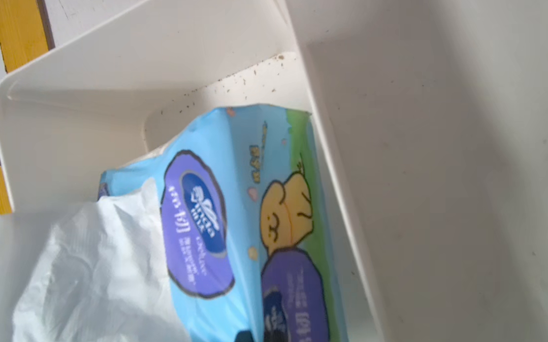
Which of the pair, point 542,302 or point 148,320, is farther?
point 542,302

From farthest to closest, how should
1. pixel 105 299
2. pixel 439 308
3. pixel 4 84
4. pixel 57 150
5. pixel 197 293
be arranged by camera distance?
pixel 439 308 > pixel 57 150 > pixel 4 84 > pixel 105 299 > pixel 197 293

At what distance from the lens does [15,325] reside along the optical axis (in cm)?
11.4

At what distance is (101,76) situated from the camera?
15.7 cm

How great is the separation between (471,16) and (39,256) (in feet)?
0.73

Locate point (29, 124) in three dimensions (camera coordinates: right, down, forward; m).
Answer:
(-0.119, -0.021, 0.154)

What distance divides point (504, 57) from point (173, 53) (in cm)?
16.6

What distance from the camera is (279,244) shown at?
0.09 meters

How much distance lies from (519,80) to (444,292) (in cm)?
10.8

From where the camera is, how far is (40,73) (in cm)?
14.0

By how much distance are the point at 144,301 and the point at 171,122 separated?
13.3cm

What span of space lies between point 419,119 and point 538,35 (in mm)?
65

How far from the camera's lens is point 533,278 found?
175 mm

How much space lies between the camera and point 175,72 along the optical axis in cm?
18.0

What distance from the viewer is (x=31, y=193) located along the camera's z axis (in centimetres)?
14.9

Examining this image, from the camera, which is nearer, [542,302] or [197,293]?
[197,293]

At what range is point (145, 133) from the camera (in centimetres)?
22.2

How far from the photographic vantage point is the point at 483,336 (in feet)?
0.60

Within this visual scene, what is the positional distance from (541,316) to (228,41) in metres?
0.20

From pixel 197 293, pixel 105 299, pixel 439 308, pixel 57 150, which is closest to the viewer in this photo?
pixel 197 293

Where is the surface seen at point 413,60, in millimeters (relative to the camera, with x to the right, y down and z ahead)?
(75, -56, 181)

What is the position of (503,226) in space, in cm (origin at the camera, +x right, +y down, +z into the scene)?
(11.6, 2.6, 17.6)
